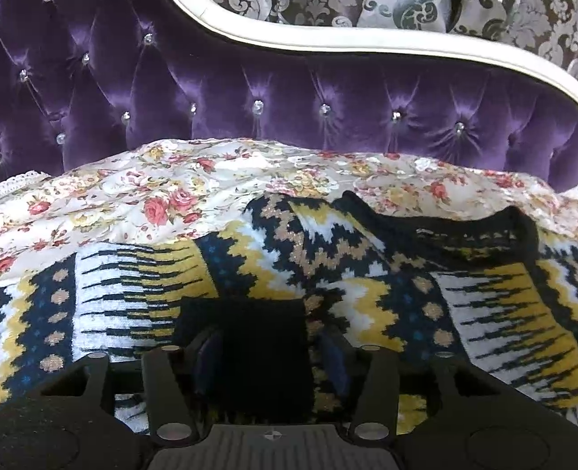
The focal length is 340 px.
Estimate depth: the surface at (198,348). roughly 10.4 centimetres
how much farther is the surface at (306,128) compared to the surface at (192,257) roughly 22.9 centimetres
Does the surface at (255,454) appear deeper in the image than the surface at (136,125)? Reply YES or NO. NO
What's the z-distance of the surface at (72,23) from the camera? roughly 31.8 centimetres
